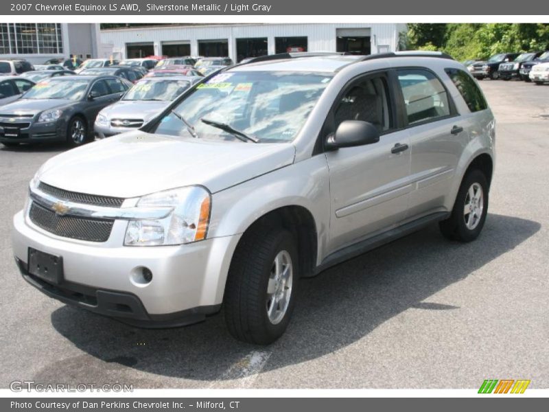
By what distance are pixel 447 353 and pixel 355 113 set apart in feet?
6.46

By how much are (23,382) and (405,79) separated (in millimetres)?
3837

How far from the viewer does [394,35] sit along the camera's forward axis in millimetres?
60875

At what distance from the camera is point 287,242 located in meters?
4.18

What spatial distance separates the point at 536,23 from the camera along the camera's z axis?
49.2 meters

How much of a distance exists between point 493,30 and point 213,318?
57.1 meters

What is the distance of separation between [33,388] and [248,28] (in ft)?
213

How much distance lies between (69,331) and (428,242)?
3784 mm

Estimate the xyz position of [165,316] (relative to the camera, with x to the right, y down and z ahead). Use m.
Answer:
(-0.63, 0.64, 3.65)

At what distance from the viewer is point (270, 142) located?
176 inches

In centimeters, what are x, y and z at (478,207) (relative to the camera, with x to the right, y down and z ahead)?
(213, 2, 658)

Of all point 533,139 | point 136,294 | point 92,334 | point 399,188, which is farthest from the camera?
point 533,139

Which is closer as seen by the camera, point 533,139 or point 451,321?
point 451,321

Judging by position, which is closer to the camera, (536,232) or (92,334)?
(92,334)

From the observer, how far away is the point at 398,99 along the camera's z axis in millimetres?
5348

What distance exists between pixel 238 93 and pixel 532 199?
17.1ft

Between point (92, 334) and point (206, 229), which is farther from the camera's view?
point (92, 334)

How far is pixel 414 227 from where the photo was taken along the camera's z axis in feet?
18.2

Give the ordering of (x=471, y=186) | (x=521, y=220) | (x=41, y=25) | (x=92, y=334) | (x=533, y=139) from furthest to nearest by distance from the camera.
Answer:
(x=41, y=25) → (x=533, y=139) → (x=521, y=220) → (x=471, y=186) → (x=92, y=334)

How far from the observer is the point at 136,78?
881 inches

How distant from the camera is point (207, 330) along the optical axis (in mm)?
4500

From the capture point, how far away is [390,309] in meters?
4.84

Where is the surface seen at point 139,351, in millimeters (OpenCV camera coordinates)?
(-891, 959, 4168)
